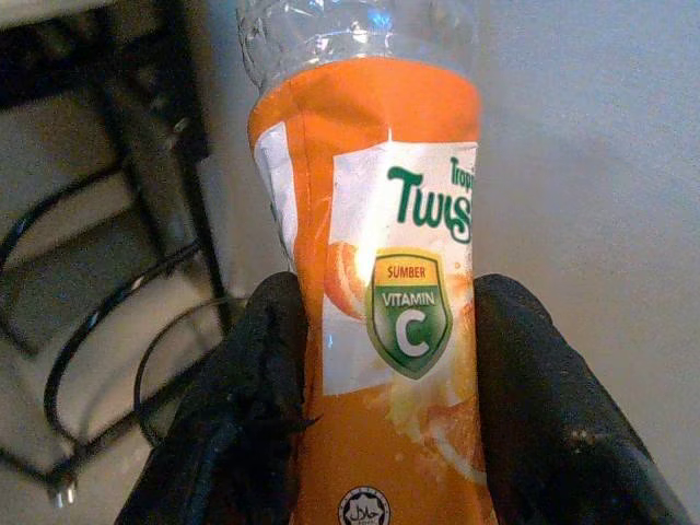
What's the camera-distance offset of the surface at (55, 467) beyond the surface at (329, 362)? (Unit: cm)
60.6
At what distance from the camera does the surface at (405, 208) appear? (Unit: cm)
8.0
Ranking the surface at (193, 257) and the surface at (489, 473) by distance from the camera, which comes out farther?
surface at (193, 257)
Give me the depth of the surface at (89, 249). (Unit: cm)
79.7
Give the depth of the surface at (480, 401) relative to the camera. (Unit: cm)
8.0
